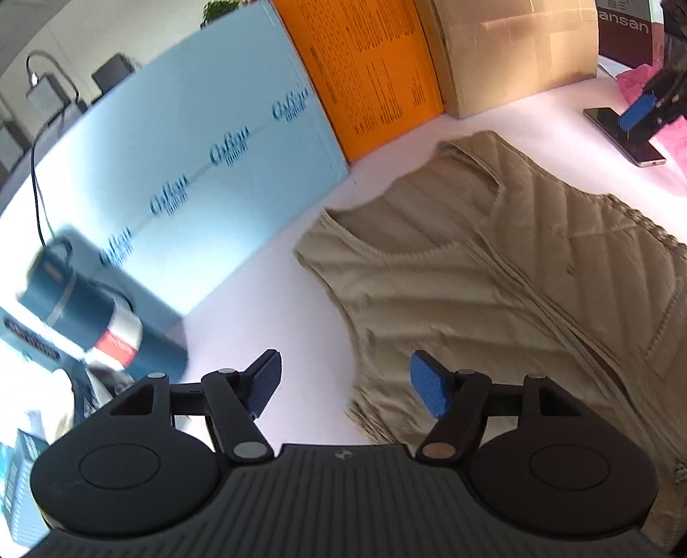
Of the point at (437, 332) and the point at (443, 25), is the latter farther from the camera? yes
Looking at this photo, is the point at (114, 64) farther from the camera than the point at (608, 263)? yes
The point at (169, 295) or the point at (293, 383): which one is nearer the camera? point at (293, 383)
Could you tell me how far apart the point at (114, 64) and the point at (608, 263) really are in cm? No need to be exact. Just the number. 398
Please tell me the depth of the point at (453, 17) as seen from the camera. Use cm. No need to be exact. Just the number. 31
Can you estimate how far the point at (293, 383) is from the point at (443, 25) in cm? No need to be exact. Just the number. 48
